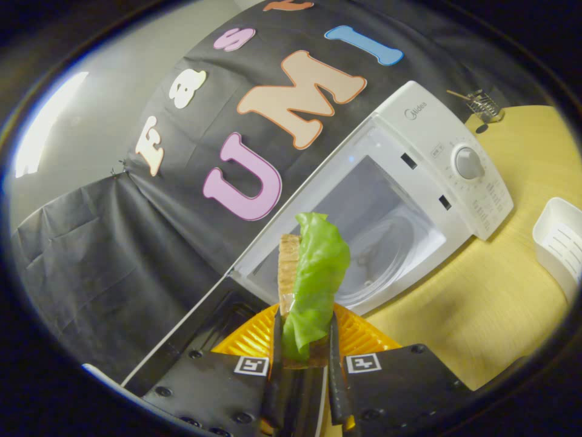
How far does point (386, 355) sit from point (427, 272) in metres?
0.26

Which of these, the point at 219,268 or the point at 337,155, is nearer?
the point at 337,155

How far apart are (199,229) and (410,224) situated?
2.662ft

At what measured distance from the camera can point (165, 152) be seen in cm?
73.2

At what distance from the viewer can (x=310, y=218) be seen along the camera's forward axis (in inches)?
5.23

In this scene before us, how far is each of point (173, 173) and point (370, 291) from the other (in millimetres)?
904

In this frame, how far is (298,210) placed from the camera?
24.8cm

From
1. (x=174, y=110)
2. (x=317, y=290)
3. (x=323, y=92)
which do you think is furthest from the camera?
(x=174, y=110)

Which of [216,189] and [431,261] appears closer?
[431,261]

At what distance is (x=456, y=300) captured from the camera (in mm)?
166

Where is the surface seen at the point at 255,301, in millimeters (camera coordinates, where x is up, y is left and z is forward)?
(-149, 58, 280)

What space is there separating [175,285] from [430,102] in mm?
912

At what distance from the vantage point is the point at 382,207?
410mm

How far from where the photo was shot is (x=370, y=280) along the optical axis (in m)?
0.31

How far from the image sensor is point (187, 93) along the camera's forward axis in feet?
1.95

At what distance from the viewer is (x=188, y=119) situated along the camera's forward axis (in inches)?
25.12

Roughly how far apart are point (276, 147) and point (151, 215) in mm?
711

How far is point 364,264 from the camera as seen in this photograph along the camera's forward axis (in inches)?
14.42

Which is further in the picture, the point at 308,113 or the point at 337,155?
the point at 308,113

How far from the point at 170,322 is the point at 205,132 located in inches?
32.61

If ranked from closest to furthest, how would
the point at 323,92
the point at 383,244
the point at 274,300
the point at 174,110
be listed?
the point at 274,300, the point at 383,244, the point at 323,92, the point at 174,110

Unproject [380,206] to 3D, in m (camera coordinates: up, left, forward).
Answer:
(0.033, -0.204, 0.411)

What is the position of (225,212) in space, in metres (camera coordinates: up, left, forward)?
(0.029, 0.262, 0.745)
